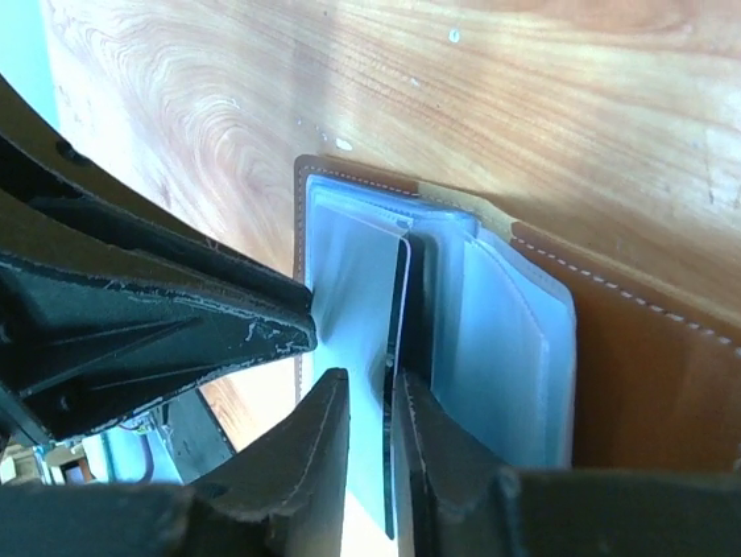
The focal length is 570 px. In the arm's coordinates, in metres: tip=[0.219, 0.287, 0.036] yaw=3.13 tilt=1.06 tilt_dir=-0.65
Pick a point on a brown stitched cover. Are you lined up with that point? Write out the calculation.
Brown stitched cover: pixel (687, 376)
Where the gripper would land if it went straight down: (373, 374)
Offset right in the picture ≈ 0.072 m
Offset up in the picture ≈ 0.022 m
Picture right, in the arm's axes = (cos(yaw), sin(yaw)) = (cos(3.13), sin(3.13)) = (-1.000, 0.012)
Picture up, in the arm's axes = (-sin(yaw), cos(yaw)) = (-0.012, -1.000)
Move = offset right * picture right + offset up * picture up = 0.072 * (-1.000, 0.012) + 0.022 * (-0.012, -1.000) = (-0.072, -0.021) m
Target = tip + move = (0.219, 0.287) + (-0.072, -0.021) = (0.147, 0.266) m
Distance to move = sqrt((-0.072)^2 + (-0.021)^2) = 0.075 m
Lined up (within 0.02 m)? 0.075 >= 0.02, so no
